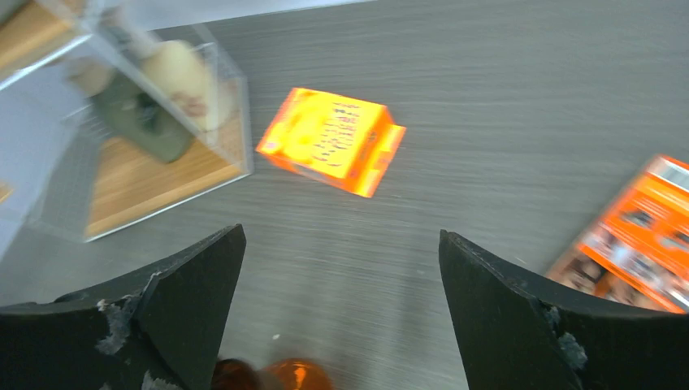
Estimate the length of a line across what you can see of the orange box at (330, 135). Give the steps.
True span ≈ 16.1 cm
Edges: (276, 116), (392, 158)
Span in the image = √((392 - 276)² + (158 - 116)²) = 123 px
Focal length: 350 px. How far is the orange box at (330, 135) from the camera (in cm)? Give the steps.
Depth = focal length × true span / span in the image = 350 × 16.1 / 123 = 45.8 cm
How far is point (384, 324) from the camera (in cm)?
35.3
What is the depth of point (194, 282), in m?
0.102
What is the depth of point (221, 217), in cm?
48.1
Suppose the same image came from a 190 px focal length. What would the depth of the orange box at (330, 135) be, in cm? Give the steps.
Depth = focal length × true span / span in the image = 190 × 16.1 / 123 = 24.9 cm
